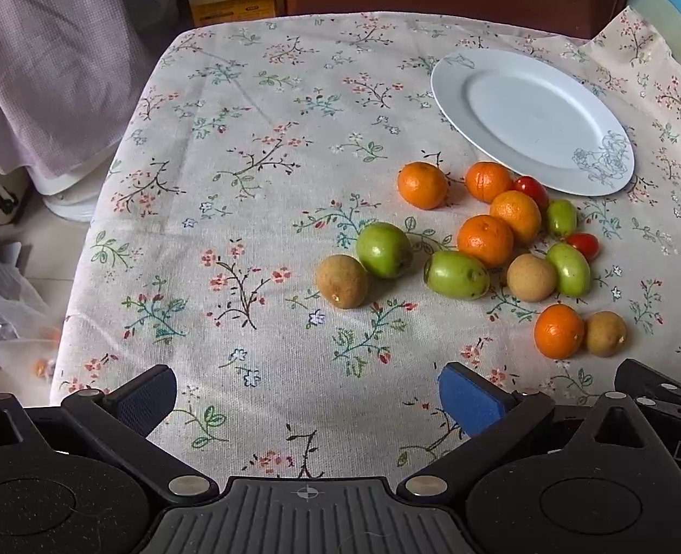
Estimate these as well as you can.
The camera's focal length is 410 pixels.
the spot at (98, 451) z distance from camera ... 68 millimetres
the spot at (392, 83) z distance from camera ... 338 millimetres
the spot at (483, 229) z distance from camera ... 224 millimetres
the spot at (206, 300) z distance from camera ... 220 millimetres
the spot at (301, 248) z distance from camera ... 242 millimetres
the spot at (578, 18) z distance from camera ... 385 millimetres
